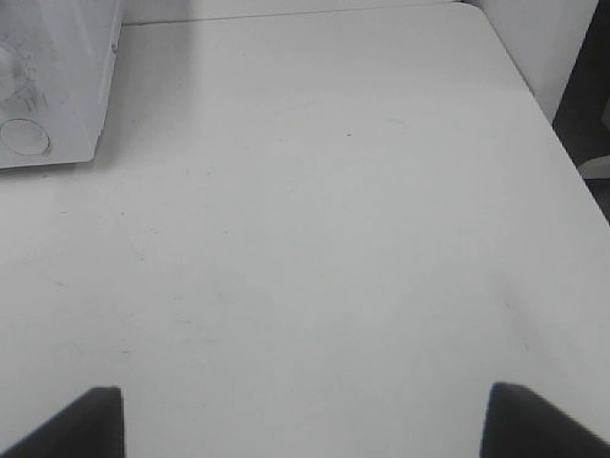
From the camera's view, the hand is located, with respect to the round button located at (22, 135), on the right.
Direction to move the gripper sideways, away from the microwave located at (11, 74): right.
